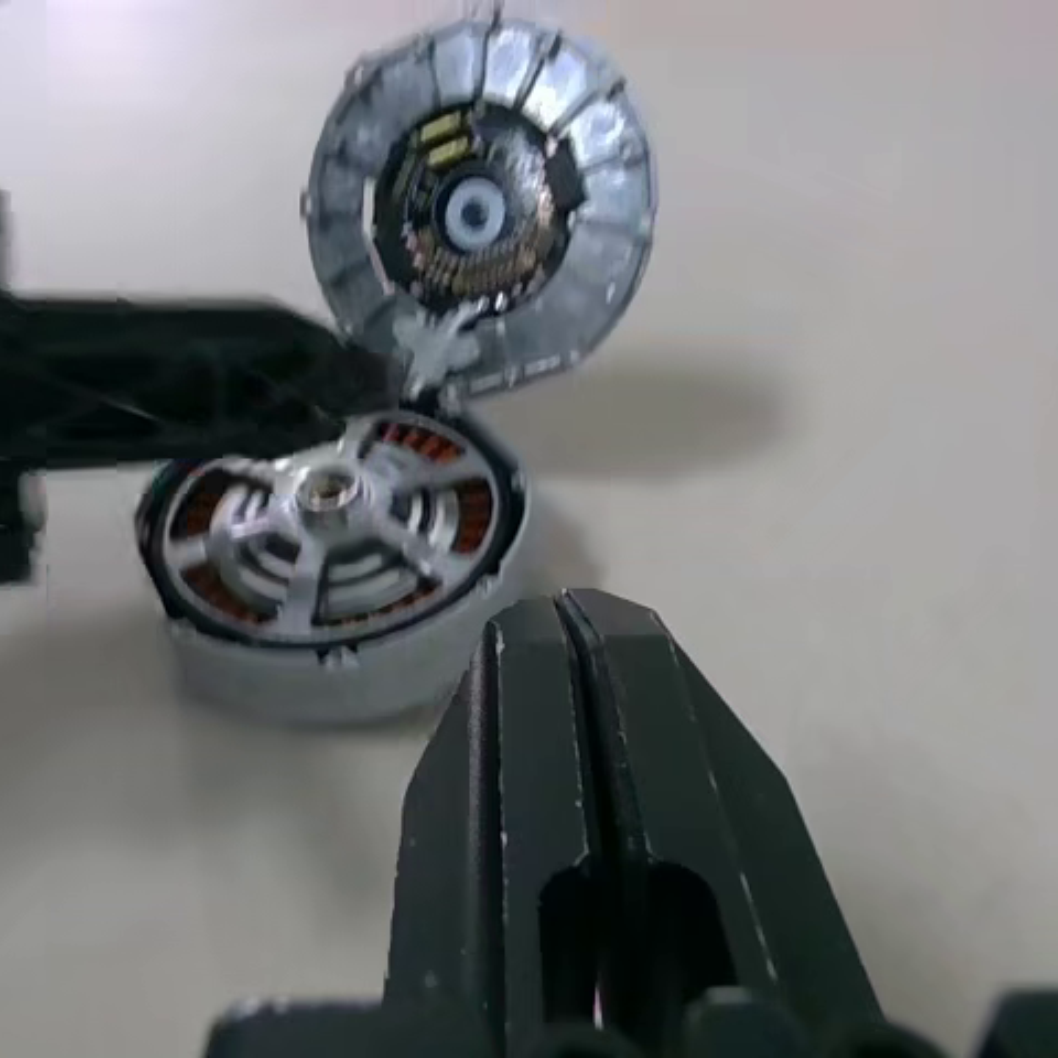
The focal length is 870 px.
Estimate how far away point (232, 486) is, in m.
0.215
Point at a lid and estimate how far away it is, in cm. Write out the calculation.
Location: (481, 192)
Opposite edges: (313, 266), (650, 146)
Span in the image = √((650 − 313)² + (266 − 146)²) = 358 px
True span ≈ 9.2 cm
Depth = focal length × true span ÷ span in the image = 870 × 9.2 ÷ 358 = 22.4 cm
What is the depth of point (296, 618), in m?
0.189
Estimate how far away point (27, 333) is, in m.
0.144
